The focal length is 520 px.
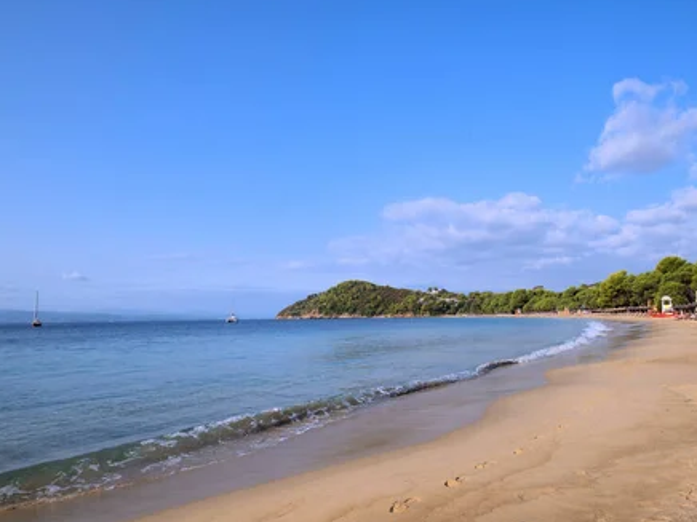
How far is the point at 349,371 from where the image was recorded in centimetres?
1883

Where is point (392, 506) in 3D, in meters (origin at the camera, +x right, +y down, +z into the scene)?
(0.42, 2.34, 4.78)

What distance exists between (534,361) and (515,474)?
1581cm

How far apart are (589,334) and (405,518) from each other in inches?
1604

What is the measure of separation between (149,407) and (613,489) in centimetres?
1002

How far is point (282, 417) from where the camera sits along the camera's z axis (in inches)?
407

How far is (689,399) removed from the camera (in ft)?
30.3

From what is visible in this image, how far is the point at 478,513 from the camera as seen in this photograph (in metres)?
4.39

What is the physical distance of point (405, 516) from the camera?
4.50 m

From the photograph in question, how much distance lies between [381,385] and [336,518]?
10286mm

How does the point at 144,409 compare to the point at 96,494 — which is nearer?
the point at 96,494

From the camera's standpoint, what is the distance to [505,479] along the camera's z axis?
532 cm

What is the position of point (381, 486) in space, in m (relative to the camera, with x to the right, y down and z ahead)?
(0.36, 2.46, 5.51)

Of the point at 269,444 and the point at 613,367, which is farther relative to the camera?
the point at 613,367

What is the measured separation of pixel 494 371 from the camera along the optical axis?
57.2ft

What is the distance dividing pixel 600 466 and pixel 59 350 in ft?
118

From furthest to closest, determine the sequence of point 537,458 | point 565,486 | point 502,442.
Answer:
point 502,442 → point 537,458 → point 565,486

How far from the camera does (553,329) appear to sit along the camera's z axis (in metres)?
55.2

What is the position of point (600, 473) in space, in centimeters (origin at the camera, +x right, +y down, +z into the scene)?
(269, 228, 528)

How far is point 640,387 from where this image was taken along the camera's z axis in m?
11.3

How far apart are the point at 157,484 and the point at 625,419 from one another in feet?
23.1

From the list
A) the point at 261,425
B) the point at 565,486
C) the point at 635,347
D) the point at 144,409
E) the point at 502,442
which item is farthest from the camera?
the point at 635,347
